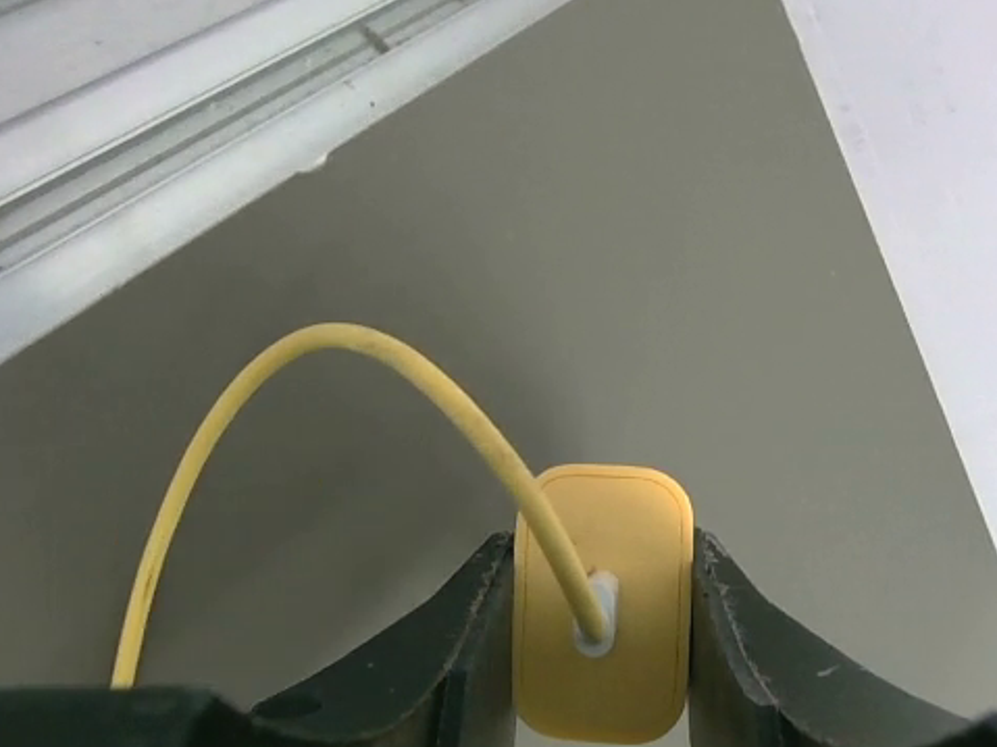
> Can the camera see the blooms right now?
no
